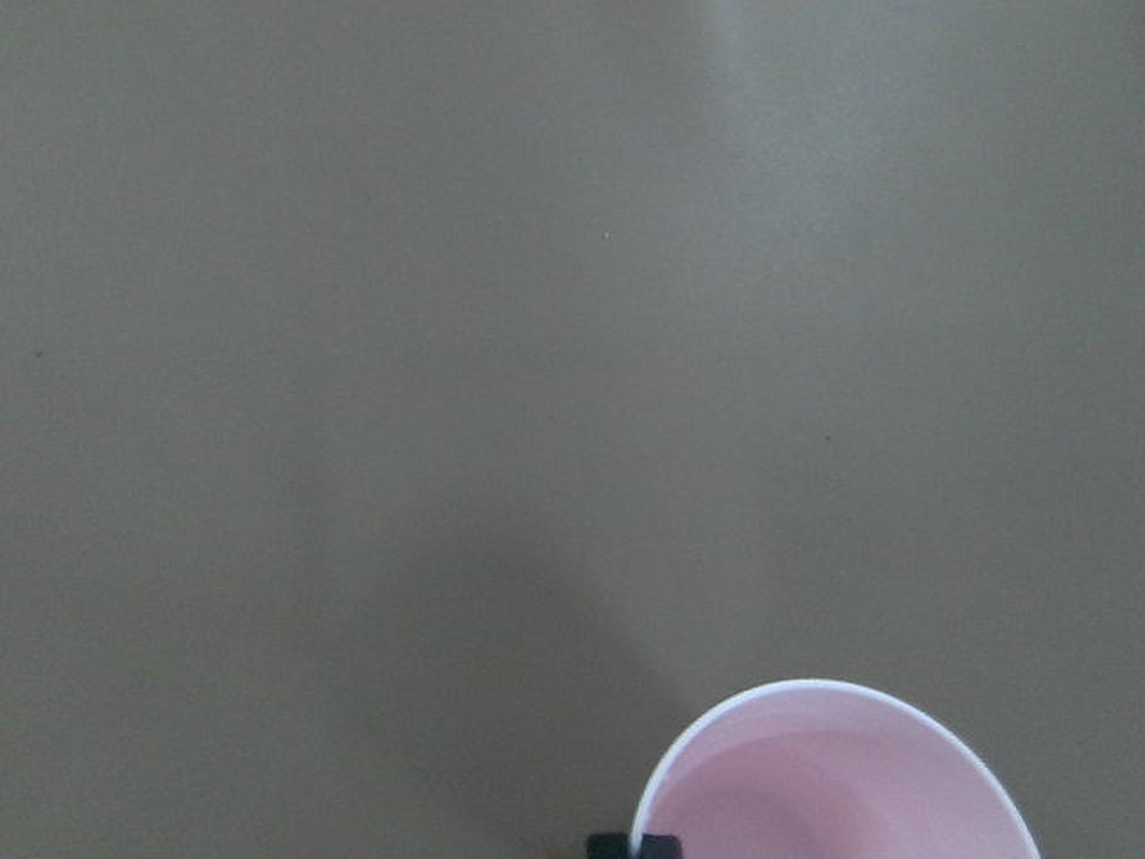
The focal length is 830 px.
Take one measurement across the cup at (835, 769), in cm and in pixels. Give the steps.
Actual size ≈ 7.3 cm
Edge pixels: (655, 769), (988, 769)
Apparent size = 988 - 655 = 333 px
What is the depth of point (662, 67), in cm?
30.9
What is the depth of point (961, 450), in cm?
28.2
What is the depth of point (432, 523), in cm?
25.2
